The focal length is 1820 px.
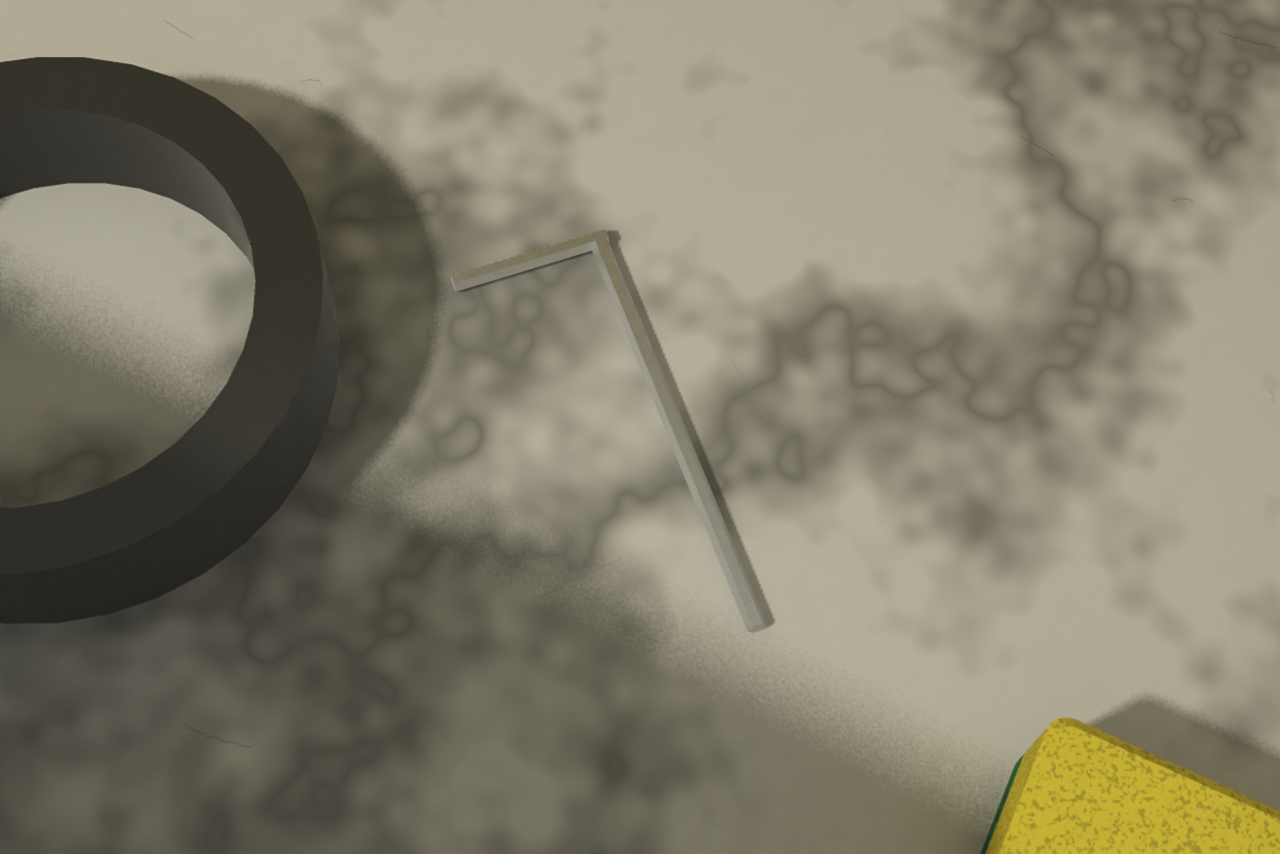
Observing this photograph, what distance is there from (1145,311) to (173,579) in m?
0.182

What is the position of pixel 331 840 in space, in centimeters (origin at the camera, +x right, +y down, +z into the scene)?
(-5.0, 6.7, 29.3)

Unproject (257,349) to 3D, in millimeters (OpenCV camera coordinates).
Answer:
(-64, -13, 302)

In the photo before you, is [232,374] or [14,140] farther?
[14,140]

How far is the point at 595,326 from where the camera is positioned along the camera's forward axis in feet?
1.094

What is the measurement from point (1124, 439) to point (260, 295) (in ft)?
0.507

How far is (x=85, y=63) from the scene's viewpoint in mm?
325

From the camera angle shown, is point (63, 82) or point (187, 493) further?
point (63, 82)

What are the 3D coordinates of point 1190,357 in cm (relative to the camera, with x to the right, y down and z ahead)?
(10.1, -1.3, 33.4)

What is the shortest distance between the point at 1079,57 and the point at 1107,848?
0.543 ft

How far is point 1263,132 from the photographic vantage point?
0.356 m

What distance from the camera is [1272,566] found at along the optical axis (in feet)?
1.042

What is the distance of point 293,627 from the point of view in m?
0.308

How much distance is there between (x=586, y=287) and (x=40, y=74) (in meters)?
0.105

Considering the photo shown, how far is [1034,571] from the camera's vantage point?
0.316 meters

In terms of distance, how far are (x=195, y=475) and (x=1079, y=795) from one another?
0.147 metres

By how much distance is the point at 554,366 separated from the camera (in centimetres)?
33.0

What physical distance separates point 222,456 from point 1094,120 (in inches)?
7.10

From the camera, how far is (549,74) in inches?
14.03

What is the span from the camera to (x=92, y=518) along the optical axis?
0.289 m
